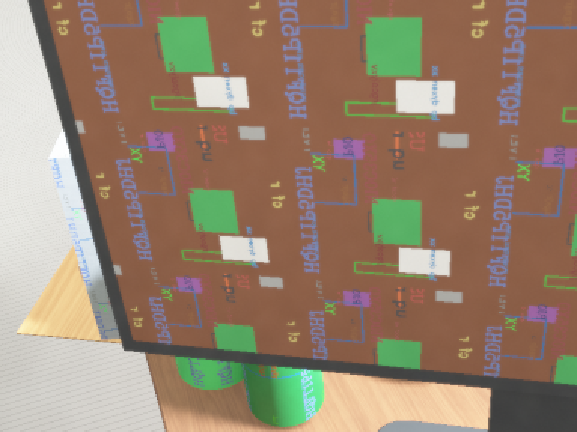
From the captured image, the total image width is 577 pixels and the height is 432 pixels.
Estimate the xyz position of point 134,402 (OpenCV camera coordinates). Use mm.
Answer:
(-303, 366, 1649)

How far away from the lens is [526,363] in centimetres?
46.6

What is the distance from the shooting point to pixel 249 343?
0.505m

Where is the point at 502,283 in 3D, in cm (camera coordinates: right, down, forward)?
(11.1, 3.5, 43.6)

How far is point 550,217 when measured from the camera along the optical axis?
15.96 inches

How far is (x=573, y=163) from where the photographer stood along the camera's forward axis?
38.5cm

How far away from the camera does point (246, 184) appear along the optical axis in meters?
0.432

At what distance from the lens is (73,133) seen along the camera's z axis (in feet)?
1.433

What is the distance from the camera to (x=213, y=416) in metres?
0.680

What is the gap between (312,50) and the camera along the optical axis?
0.378 m

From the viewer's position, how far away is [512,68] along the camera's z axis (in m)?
0.363
